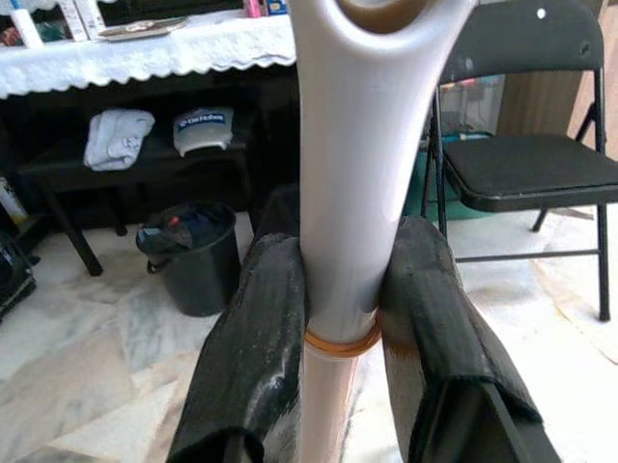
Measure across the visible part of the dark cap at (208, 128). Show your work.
Actual size ≈ 16.7 cm
Opposite edges: (173, 135), (232, 125)
Size in the image = √((232 − 173)² + (135 − 125)²) = 60 px
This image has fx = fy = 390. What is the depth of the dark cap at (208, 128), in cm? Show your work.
Distance from the camera = focal length × actual size ÷ size in the image = 390 × 16.7 ÷ 60 = 108.5 cm
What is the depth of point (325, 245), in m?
0.08
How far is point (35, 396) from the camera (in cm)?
96.7
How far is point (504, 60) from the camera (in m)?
0.95
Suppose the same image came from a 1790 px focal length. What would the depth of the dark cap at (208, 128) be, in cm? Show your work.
Distance from the camera = focal length × actual size ÷ size in the image = 1790 × 16.7 ÷ 60 = 498.2 cm
